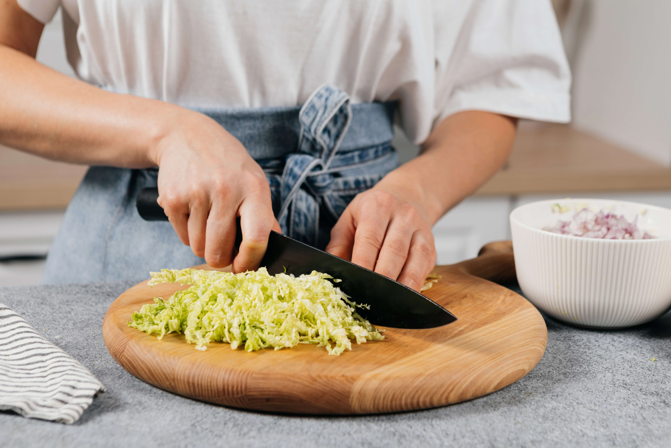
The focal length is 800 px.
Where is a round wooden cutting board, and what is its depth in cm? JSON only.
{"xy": [368, 366], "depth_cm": 60.0}
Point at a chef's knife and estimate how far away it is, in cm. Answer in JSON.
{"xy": [350, 274], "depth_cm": 68.5}
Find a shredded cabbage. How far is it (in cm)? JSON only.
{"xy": [255, 309], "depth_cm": 64.5}
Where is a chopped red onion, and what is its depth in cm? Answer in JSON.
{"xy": [599, 226], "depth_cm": 69.9}
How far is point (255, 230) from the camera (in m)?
0.688
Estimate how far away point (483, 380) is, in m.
0.593
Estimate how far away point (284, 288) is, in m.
0.664
